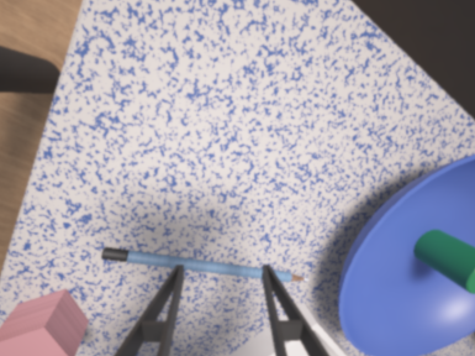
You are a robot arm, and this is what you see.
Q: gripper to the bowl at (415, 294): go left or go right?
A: right
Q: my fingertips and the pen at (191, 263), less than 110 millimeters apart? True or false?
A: true
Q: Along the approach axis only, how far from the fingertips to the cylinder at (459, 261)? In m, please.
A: 0.048 meters
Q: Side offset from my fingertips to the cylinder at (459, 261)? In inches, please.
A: right: 6.3 inches
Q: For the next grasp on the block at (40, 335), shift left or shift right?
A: left
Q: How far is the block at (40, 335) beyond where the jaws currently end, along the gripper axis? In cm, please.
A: 0.7 centimeters
